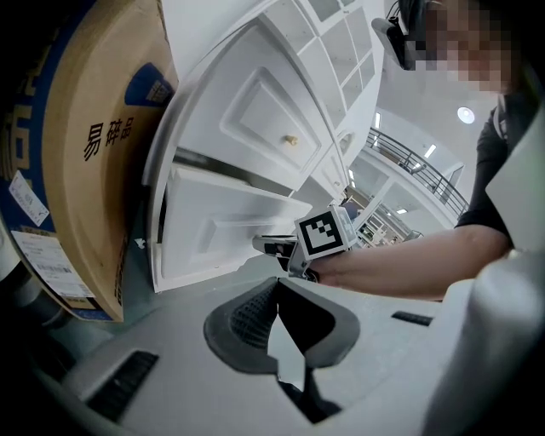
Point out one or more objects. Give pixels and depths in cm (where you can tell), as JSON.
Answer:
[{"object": "cardboard box", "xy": [85, 170]}, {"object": "open drawer", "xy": [221, 230], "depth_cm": 21.2}]

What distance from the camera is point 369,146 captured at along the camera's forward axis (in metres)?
3.361

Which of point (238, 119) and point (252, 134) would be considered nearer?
point (238, 119)

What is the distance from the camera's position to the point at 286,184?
1.248 feet

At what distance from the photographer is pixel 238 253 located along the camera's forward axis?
0.977 ft

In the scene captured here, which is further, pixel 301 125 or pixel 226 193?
pixel 301 125

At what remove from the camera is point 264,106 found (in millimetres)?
180

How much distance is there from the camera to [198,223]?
0.170 meters

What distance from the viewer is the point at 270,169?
0.297 meters

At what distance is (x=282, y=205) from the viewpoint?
0.931 ft

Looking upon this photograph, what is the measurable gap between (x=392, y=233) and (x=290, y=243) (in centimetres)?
573.8

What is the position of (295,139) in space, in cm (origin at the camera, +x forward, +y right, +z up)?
(25.0, 4.6, 16.7)

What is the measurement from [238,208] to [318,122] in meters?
0.296

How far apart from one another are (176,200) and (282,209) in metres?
0.214

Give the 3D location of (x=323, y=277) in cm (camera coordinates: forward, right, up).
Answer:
(19.1, 8.1, -10.0)

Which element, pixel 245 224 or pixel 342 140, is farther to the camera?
pixel 342 140

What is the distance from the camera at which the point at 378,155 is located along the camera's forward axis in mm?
3140

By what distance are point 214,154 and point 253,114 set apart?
95 millimetres
